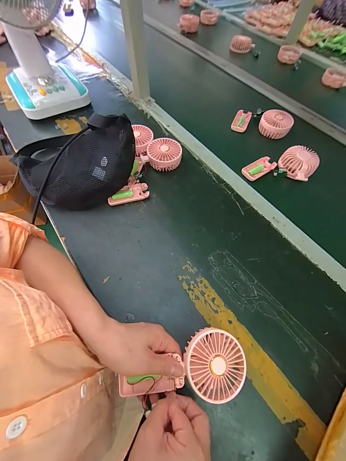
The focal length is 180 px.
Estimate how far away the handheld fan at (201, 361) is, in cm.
26.5
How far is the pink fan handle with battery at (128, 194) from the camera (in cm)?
44.1
